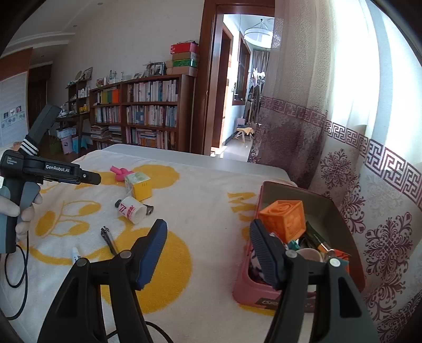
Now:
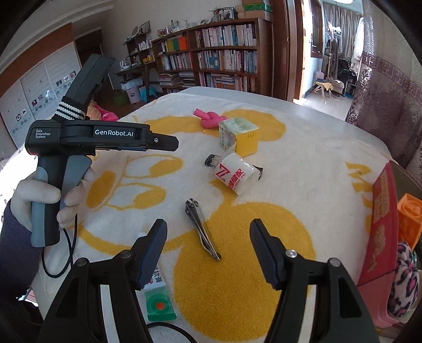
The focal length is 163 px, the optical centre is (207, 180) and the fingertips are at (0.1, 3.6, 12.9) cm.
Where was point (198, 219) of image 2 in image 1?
[109, 239]
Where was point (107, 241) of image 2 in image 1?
[52, 256]
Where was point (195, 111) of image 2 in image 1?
[111, 168]
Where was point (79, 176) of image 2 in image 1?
[31, 199]
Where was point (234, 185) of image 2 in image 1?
[129, 216]
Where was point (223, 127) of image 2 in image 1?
[127, 179]
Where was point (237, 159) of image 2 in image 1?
[132, 200]
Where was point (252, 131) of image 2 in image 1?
[145, 181]
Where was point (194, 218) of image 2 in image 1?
[107, 238]
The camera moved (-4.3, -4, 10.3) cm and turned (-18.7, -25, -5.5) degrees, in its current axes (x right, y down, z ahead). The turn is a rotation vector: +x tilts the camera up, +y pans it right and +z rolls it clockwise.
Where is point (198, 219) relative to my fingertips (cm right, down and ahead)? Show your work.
Match in image 1: (109, 239)
Lens distortion: too large to triangulate
Depth by eye ≈ 17.0 cm
Right of the camera = (x - centre x) · depth / focal length = (198 - 207) · 17.0 / 163 = -0.9 cm
Down from the camera = (y - centre y) · depth / focal length = (219 - 180) · 17.0 / 163 = 4.1 cm
From the fingertips = (right, down, depth) - fingertips = (-0.9, 4.1, 17.0) - (0.1, 3.6, 12.9) = (-1.0, 0.5, 4.1) cm
Between the fingers? no
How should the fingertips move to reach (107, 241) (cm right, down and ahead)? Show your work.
Match in image 1: (52, 256)
Lens distortion: too large to triangulate
Depth by eye ≈ 16.0 cm
Right of the camera ≈ -12.2 cm
Down from the camera ≈ 7.5 cm
From the fingertips = (right, down, depth) - fingertips = (-12.2, 7.5, 16.0) - (0.1, 3.6, 12.9) = (-12.3, 3.9, 3.1) cm
Between the fingers? no
